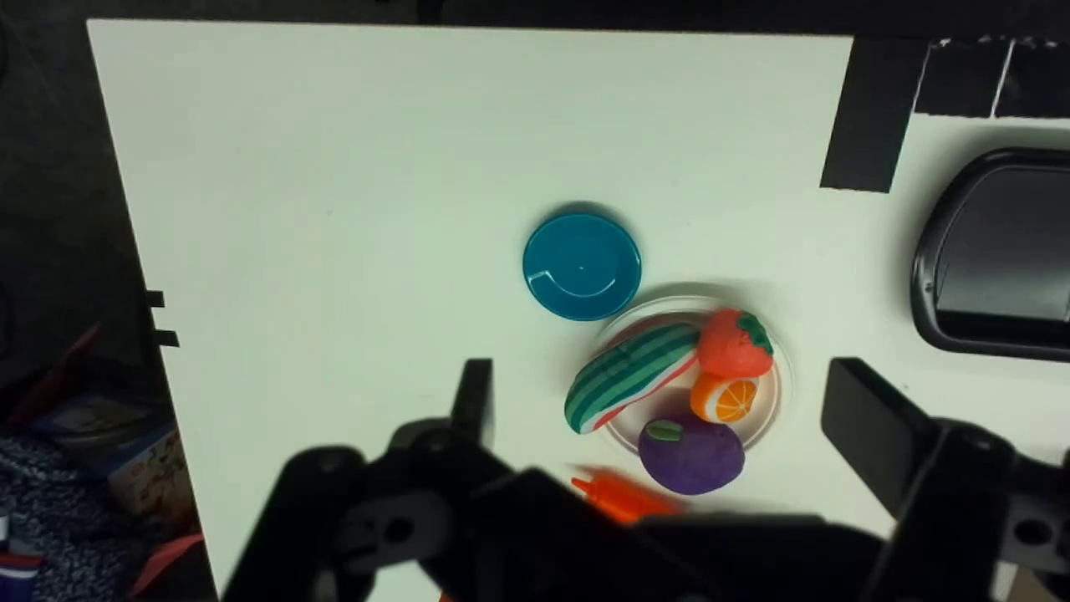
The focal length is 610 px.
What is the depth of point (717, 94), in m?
0.46
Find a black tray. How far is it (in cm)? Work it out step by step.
Position in the image: (1002, 250)
Edge pixels: (989, 152), (989, 354)
Span in the image = 354 − 152 = 202 px
Real span ≈ 15.3 cm
Depth = focal length × real span / span in the image = 610 × 15.3 / 202 = 46.2 cm
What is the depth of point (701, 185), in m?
0.48
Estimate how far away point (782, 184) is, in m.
0.48
